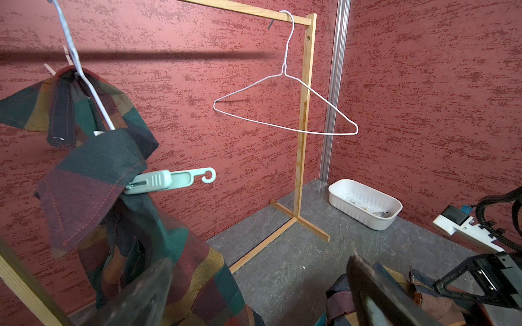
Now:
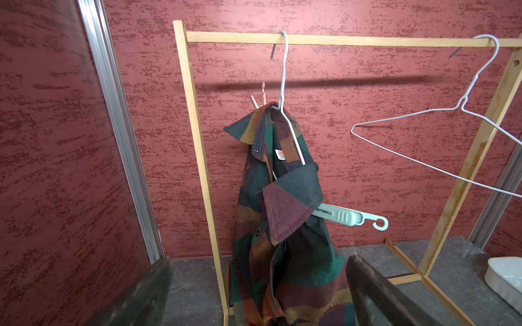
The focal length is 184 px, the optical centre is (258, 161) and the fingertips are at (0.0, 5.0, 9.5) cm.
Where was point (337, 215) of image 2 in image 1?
[151, 181]
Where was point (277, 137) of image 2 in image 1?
[99, 116]
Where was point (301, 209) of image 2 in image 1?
[104, 192]
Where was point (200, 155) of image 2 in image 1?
out of view
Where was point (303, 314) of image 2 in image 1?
[173, 316]
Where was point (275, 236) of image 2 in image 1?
[62, 244]
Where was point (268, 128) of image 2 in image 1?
[81, 106]
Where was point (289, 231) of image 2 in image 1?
[88, 228]
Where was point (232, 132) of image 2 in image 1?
[3, 118]
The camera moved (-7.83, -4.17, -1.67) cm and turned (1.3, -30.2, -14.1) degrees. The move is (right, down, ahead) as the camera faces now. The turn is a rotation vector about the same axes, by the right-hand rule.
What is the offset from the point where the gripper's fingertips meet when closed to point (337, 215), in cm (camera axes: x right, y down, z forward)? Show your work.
Same point in image 1: (151, 181)
Lens distortion: small
With the camera's turn undone = (151, 181) rotated by (-1.3, 30.2, 14.1) degrees = (255, 170)
Parallax in x = 255 - 337 = -82 px
Pixels from centre = 255 - 258 = -3 px
Depth = (focal length * move right - pixels from centre * move ahead) / parallax = (184 * (-7.83) - (-3) * (-1.67)) / (-82) = (-1440.72 - 5.01) / (-82) = -1445.73 / (-82) = 17.6 cm
Right of the camera ~ 7.6 cm
Down from the camera ~ 4.9 cm
Offset = (right, down, depth) - fingertips = (7.6, 4.9, 17.6) - (0.0, 5.0, 9.5) = (7.6, -0.1, 8.1) cm
Is that point where the fingertips would close? no
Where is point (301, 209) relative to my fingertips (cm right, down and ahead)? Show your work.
Same point in image 1: (104, 192)
Lens distortion: small
With the camera's turn undone = (104, 192) rotated by (-1.3, 30.2, 14.1) degrees = (223, 169)
Parallax in x = 223 - 301 = -78 px
Pixels from centre = 223 - 258 = -35 px
Depth = (focal length * move right - pixels from centre * move ahead) / parallax = (184 * (-7.83) - (-35) * (-1.67)) / (-78) = (-1440.72 - 58.45) / (-78) = -1499.17 / (-78) = 19.2 cm
Right of the camera ~ 4.4 cm
Down from the camera ~ 4.7 cm
Offset = (right, down, depth) - fingertips = (4.4, 4.7, 19.2) - (0.0, 5.0, 9.5) = (4.4, -0.3, 9.7) cm
Is that point where the fingertips would close? no
